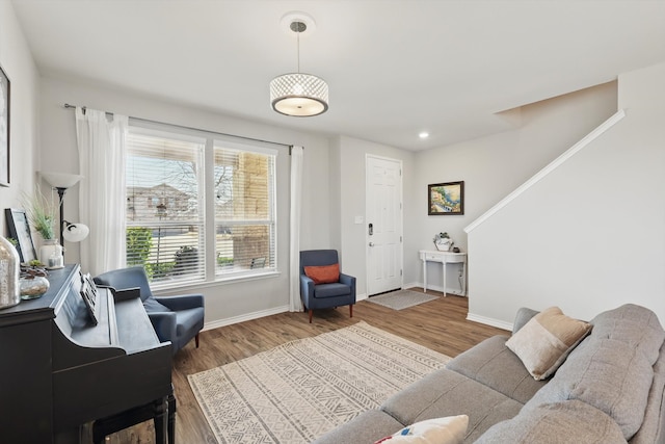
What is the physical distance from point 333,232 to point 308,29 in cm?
309

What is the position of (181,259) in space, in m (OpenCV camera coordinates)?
(-1.76, 0.43, 3.51)

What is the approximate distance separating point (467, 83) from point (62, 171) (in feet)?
12.9

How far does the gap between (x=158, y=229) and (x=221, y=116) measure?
1.52 meters

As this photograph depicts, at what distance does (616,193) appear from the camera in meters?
2.84

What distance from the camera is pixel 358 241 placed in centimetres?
488

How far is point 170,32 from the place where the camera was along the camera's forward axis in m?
2.11

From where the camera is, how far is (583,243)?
3.06 metres

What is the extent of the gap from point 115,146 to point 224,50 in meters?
1.56

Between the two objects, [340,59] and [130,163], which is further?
[130,163]

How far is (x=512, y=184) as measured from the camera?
4.54m

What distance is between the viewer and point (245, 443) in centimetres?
182

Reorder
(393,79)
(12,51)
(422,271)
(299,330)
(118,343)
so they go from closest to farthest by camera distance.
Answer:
(118,343), (12,51), (393,79), (299,330), (422,271)

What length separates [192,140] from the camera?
11.5 ft

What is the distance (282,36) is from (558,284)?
3.59 metres

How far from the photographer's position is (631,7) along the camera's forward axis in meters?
1.89

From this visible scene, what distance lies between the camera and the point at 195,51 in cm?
234

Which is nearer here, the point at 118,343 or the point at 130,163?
the point at 118,343

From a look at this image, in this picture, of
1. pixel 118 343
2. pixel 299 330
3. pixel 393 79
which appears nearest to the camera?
pixel 118 343

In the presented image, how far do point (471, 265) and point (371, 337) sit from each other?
5.43ft

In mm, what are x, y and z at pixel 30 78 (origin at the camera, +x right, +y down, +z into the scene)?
(-2354, -1118, 2354)

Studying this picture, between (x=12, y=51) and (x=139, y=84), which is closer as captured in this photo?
(x=12, y=51)

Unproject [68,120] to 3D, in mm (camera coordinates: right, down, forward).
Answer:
(-2468, -950, 2816)
